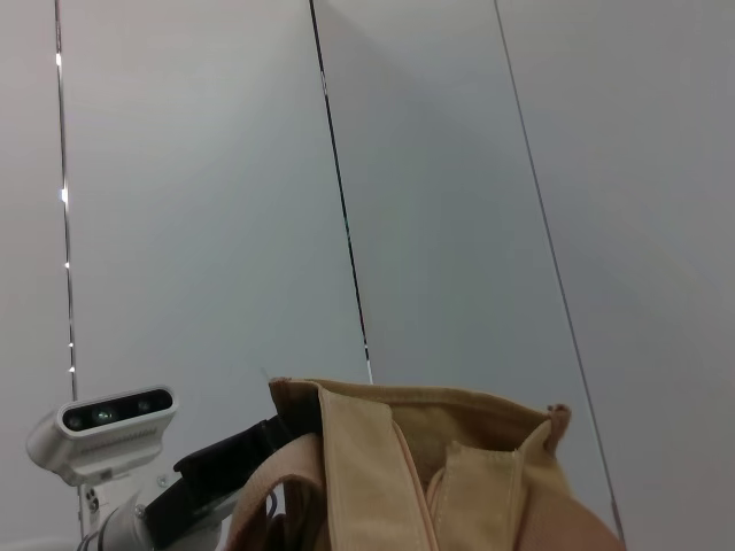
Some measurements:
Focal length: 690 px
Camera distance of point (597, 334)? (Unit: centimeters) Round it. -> ~74 cm
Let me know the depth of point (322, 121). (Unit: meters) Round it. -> ~1.09 m
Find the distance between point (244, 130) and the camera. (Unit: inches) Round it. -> ~40 in
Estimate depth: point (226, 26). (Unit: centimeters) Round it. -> ~104 cm
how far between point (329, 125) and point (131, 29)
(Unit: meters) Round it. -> ~0.31 m
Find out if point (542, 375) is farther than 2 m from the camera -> no
